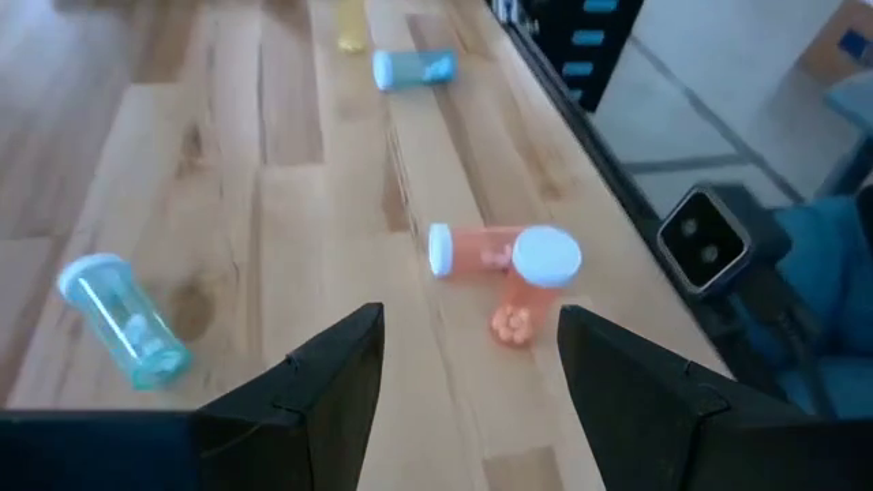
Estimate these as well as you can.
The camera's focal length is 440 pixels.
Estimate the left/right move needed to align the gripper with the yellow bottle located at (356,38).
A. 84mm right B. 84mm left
B.

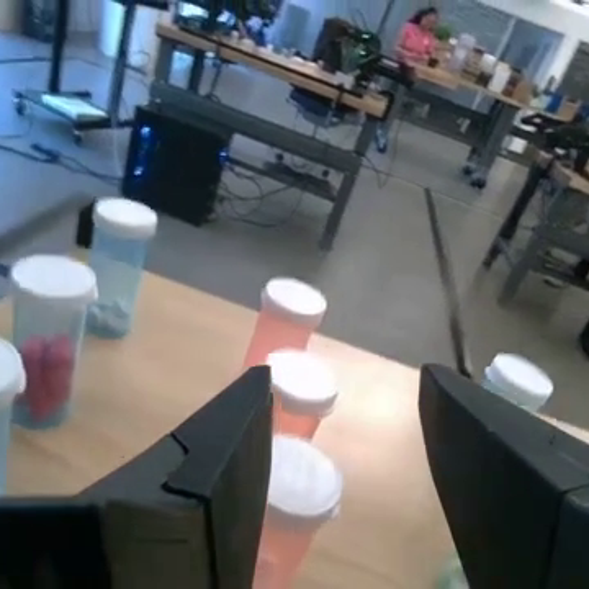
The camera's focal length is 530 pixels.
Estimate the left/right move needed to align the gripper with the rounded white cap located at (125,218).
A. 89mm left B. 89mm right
A.

